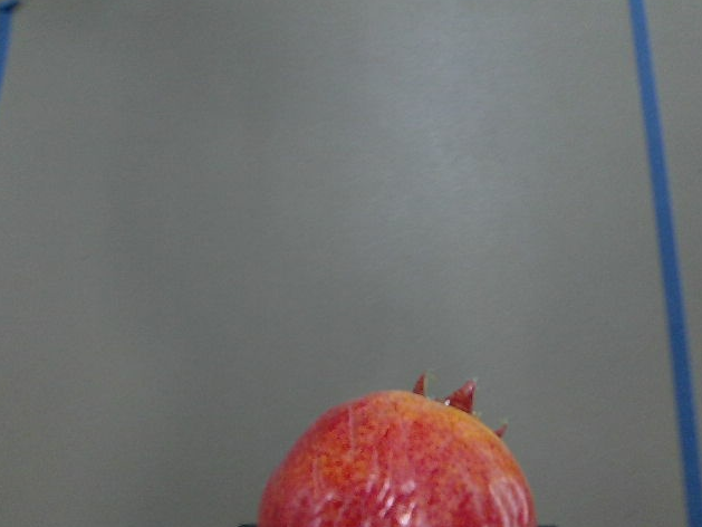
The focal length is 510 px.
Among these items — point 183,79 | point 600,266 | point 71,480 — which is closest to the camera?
point 71,480

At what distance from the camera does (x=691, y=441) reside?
26.9cm

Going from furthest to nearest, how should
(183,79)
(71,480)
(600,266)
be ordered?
1. (183,79)
2. (600,266)
3. (71,480)

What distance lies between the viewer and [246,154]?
30.5 cm

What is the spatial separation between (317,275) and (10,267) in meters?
0.17

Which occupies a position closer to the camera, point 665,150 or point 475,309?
point 475,309

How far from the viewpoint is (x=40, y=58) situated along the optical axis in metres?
0.32

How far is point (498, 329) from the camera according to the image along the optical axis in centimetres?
28.2

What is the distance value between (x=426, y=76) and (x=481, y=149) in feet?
0.19

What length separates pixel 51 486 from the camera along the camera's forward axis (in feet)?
0.87

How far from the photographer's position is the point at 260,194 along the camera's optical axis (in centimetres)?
30.0

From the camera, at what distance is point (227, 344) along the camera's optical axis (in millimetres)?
280

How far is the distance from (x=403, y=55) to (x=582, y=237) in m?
0.15

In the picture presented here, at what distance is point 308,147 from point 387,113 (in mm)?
53

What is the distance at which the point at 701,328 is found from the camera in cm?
28.2

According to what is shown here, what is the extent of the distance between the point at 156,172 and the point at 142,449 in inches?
6.07

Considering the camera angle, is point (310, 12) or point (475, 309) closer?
point (475, 309)

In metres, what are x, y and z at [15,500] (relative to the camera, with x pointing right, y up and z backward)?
(-0.172, -0.121, -0.262)

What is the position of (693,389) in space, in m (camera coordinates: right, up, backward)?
(0.184, -0.067, -0.275)

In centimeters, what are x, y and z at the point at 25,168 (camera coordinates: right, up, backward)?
(-19.2, 5.6, -30.3)

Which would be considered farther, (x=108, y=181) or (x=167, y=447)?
(x=108, y=181)

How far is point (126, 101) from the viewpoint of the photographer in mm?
313

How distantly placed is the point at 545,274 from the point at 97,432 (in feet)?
0.84
